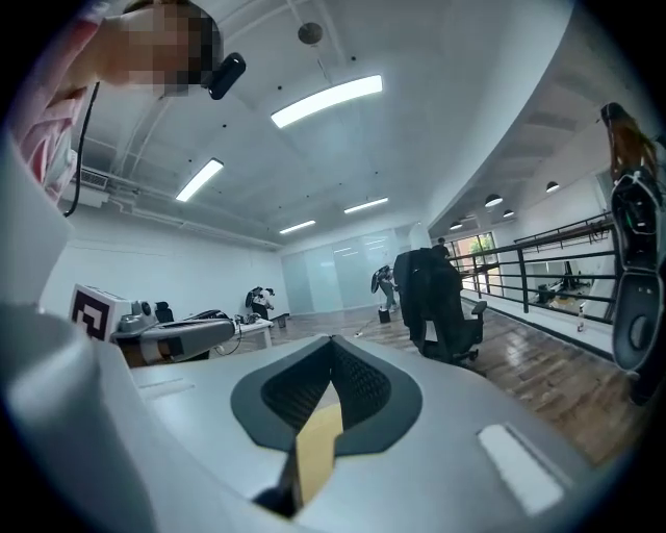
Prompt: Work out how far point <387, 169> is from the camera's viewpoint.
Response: 12ft.

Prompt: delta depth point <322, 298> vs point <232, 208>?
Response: 4ft.

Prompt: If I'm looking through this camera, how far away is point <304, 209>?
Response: 17ft.

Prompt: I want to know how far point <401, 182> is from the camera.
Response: 14ft.

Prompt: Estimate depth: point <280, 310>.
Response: 18ft.

